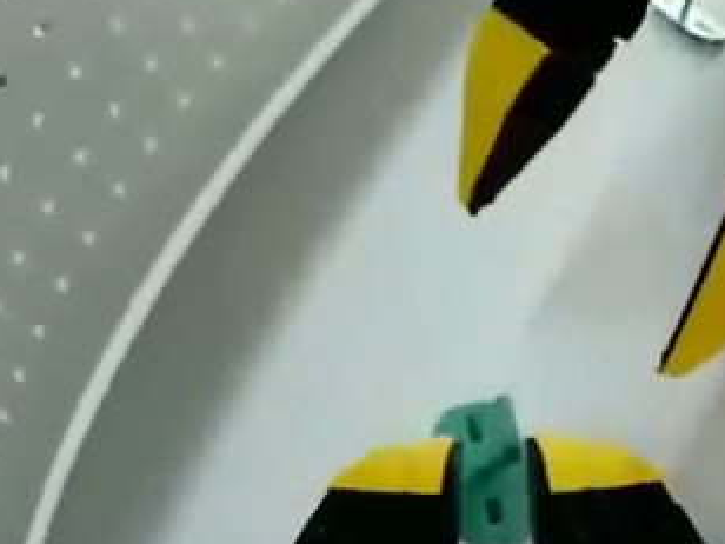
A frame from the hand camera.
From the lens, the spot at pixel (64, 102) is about 6.9 in away.
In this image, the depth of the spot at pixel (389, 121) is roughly 8.5 in.
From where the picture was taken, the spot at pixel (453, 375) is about 6.1 in away.
